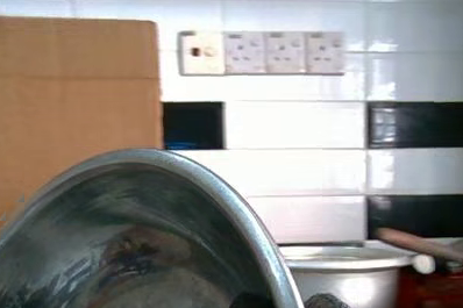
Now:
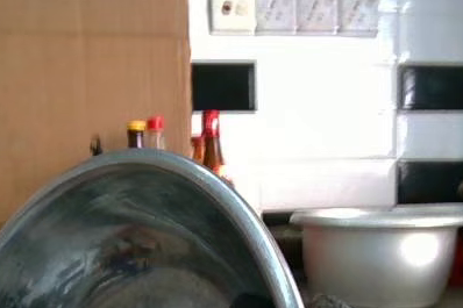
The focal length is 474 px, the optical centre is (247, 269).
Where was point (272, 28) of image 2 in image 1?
[241, 69]
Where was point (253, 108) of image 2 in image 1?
[222, 146]
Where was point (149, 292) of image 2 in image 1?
moved
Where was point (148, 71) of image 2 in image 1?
[120, 111]
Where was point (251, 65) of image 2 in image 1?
[220, 105]
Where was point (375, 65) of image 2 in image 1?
[342, 104]
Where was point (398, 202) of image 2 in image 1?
[368, 238]
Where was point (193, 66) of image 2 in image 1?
[164, 106]
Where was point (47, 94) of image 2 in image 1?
[24, 133]
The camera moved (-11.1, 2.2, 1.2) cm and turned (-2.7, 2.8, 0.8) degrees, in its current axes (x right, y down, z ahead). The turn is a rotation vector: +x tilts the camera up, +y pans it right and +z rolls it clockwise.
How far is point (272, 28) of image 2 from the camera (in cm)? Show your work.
Same point in image 1: (241, 69)
Lens distortion: small
With the camera's turn undone = (241, 69) rotated by (2.7, -2.8, -0.8) degrees = (214, 42)
Disparity in x = 214 − 272 = -58 px
Pixels from centre = 214 − 247 = -33 px
Depth = (focal length × move right − pixels from centre × move ahead) ÷ disparity = (474 × (-11.1) − (-33) × 1.2) ÷ (-58) = (-5261.4 − (-39.6)) ÷ (-58) = -5221.8 ÷ (-58) = 90.0 cm
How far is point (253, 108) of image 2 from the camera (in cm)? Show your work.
Same point in image 1: (222, 146)
Lens distortion: small
With the camera's turn undone = (222, 146) rotated by (2.7, -2.8, -0.8) degrees = (196, 122)
Disparity in x = 196 − 253 = -57 px
Pixels from centre = 196 − 247 = -51 px
Depth = (focal length × move right − pixels from centre × move ahead) ÷ disparity = (474 × (-11.1) − (-51) × 1.2) ÷ (-57) = (-5261.4 − (-61.2)) ÷ (-57) = -5200.2 ÷ (-57) = 91.2 cm
